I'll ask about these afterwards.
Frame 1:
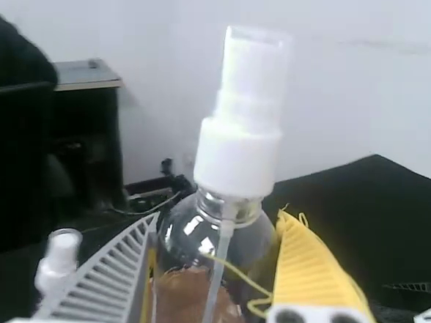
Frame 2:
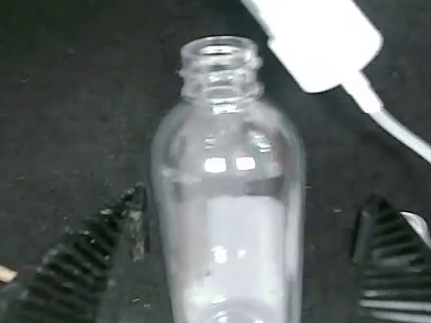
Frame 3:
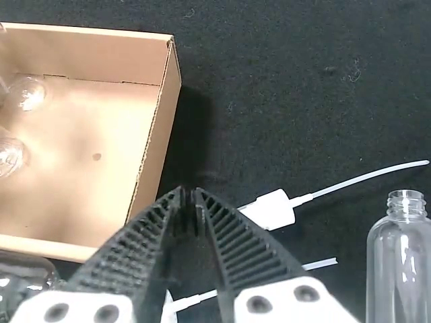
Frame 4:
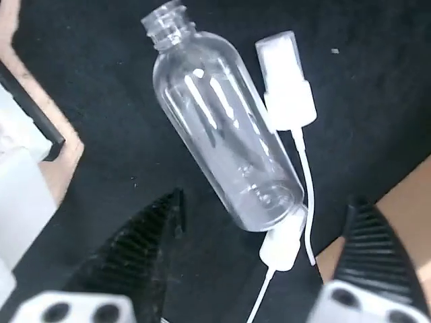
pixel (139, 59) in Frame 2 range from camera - 142 mm
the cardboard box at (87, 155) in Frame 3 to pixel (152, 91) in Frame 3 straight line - 73 mm
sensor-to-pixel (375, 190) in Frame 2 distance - 168 mm
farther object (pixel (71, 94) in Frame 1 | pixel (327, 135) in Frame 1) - pixel (71, 94) in Frame 1
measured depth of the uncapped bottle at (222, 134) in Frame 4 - 143 mm
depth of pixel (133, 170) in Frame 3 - 226 mm
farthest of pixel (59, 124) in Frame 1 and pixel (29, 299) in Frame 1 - pixel (59, 124) in Frame 1
